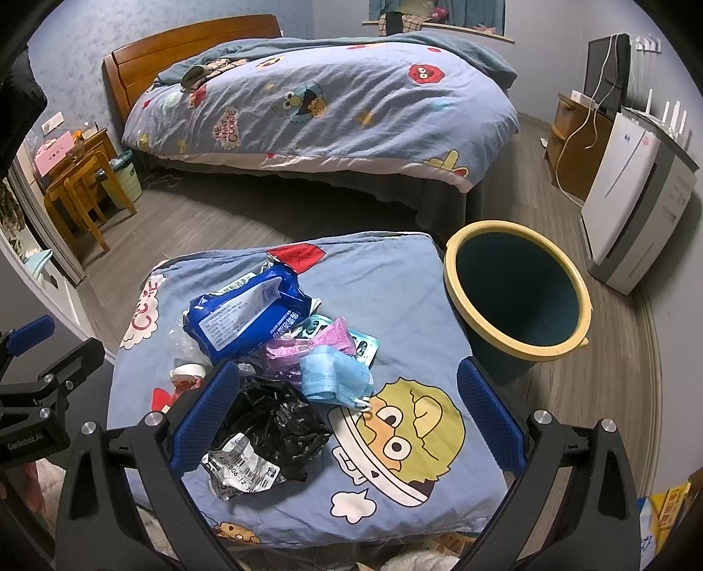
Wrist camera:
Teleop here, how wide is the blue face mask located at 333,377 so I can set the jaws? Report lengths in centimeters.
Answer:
About 5.4 cm
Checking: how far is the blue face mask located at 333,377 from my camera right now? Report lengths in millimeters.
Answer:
About 246 mm
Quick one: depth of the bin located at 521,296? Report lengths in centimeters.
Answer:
About 47.6 cm
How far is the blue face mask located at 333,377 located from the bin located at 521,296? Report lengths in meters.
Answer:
About 0.443 m
